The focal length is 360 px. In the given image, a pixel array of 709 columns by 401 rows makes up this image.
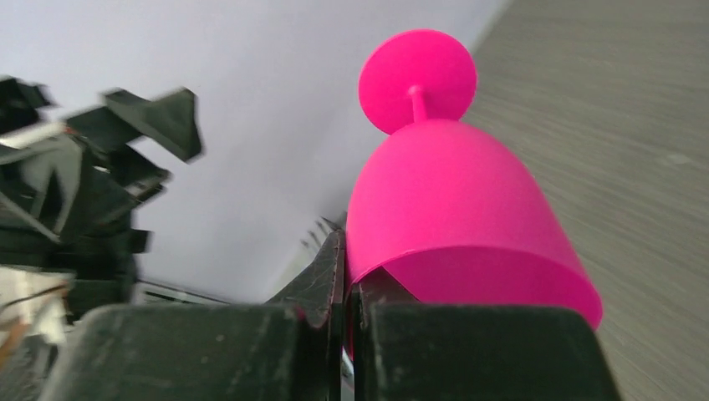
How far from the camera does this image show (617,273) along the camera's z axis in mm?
404

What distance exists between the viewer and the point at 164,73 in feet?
1.964

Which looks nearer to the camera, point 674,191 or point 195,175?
point 674,191

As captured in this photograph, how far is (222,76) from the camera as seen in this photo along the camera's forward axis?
25.14 inches

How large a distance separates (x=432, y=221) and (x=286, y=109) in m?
0.666

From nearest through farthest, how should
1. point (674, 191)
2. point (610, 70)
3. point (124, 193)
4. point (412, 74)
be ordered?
point (412, 74) → point (124, 193) → point (674, 191) → point (610, 70)

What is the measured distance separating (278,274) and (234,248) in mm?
139

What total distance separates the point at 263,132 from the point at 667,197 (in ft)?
2.073

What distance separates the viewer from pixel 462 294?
0.446 feet

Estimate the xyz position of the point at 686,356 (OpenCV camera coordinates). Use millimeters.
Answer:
(312, 147, 340)

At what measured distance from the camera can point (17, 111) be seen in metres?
0.298

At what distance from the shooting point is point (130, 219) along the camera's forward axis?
344 millimetres

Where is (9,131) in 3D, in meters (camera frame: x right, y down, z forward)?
(-0.284, -0.057, 0.294)

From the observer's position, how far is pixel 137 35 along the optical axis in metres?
0.560

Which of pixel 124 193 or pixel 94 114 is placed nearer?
pixel 124 193

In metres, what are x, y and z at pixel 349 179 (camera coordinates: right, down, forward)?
(-0.016, -0.053, 0.852)

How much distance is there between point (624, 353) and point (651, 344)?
0.085 feet

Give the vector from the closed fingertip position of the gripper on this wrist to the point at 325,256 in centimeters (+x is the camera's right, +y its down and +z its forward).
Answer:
(-0.7, 0.0, -3.7)

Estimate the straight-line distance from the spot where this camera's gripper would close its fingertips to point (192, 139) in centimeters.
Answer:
21.8

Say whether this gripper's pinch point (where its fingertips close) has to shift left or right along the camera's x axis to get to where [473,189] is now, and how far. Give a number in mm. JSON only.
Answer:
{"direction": "right", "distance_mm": 36}

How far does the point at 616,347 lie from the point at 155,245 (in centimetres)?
76.7

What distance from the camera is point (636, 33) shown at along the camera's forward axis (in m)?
0.502

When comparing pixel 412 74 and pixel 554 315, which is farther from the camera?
pixel 412 74

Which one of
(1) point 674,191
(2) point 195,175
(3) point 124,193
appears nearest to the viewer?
(3) point 124,193

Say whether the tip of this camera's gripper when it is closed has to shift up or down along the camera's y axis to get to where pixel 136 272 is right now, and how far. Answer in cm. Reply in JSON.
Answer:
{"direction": "down", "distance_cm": 6.5}

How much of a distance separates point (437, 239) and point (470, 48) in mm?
756

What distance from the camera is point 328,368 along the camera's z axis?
5.8 centimetres
